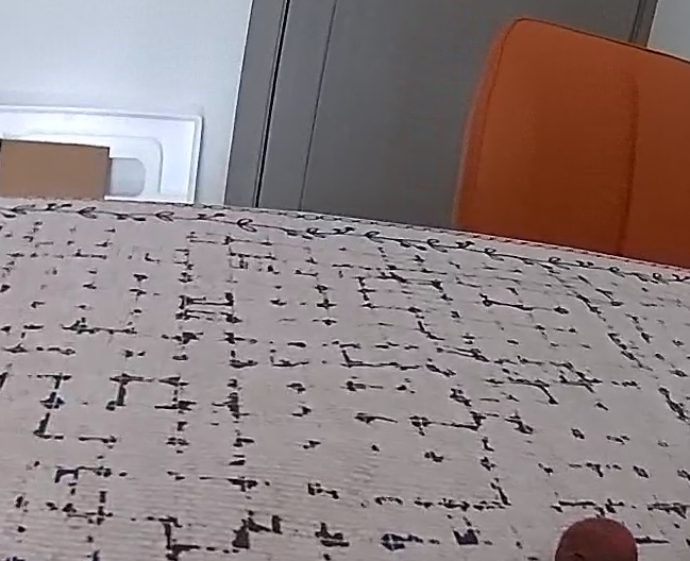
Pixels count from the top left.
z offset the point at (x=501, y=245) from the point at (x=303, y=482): 28 cm
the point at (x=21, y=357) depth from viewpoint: 29 cm
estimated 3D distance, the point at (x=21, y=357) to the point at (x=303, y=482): 13 cm
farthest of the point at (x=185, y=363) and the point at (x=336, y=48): the point at (x=336, y=48)
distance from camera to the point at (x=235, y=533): 22 cm
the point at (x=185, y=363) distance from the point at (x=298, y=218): 21 cm
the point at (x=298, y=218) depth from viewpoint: 49 cm
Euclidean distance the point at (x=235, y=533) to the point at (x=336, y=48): 152 cm
